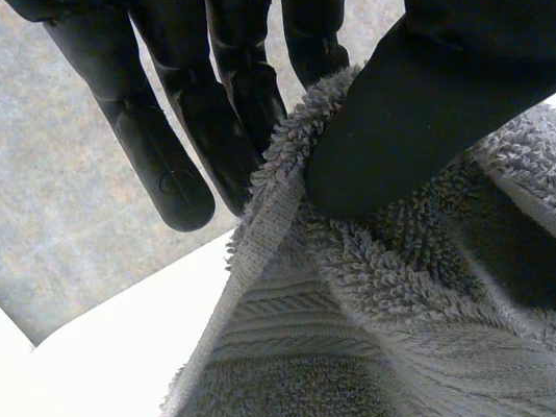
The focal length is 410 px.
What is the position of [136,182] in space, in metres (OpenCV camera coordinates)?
(-0.232, -0.042, 0.688)

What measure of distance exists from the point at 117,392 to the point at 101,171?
359 mm

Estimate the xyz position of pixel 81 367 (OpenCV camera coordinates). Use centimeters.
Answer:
(-25.9, 21.0, 54.1)

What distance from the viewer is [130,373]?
1.549 feet

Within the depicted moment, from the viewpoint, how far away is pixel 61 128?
2.116 ft

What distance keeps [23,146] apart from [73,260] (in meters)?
0.193

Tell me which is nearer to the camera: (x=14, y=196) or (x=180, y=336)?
(x=180, y=336)

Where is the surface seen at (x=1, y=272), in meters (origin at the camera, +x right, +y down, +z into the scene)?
(-0.443, 0.103, 0.668)

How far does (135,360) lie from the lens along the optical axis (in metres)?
0.493

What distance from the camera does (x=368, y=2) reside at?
2.343 ft

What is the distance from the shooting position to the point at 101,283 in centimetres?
70.8

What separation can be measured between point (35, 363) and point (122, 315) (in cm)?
14.4

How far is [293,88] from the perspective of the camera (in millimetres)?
716

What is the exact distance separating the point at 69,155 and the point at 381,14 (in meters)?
0.577

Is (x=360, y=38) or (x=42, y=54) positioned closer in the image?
(x=42, y=54)

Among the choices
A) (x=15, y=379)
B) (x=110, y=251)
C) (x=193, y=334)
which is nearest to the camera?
(x=193, y=334)

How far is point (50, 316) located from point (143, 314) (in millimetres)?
215

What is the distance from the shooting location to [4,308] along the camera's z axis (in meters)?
0.675

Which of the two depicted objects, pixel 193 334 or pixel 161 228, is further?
pixel 161 228

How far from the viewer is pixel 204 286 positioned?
0.587 metres

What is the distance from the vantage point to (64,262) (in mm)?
687

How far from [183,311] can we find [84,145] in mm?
315

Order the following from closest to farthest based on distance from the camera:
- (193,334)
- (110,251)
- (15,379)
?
(193,334) < (15,379) < (110,251)
